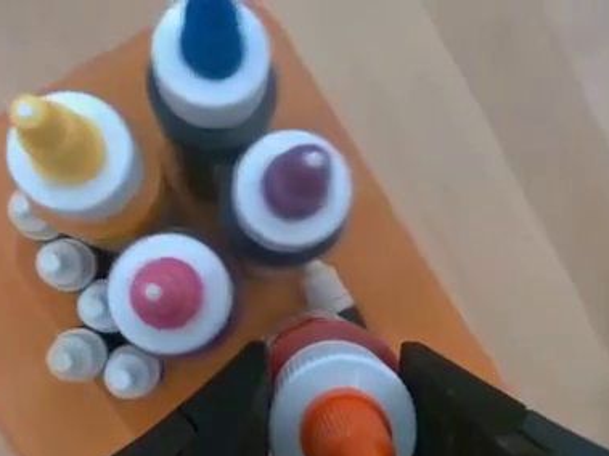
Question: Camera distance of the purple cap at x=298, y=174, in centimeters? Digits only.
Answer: 11

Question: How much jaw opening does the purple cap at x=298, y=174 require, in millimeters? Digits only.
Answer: 15

